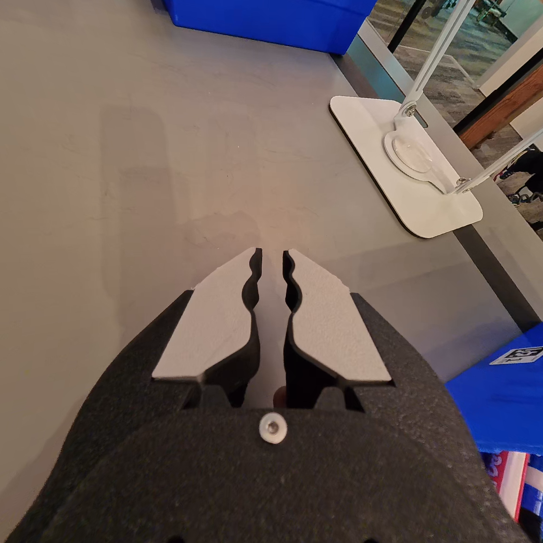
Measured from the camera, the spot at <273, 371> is 15.4 cm away.
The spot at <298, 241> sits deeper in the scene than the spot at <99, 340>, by 7.1 cm.
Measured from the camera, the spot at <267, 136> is 24.3 cm away.
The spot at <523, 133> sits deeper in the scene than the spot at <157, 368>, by 256.1 cm.
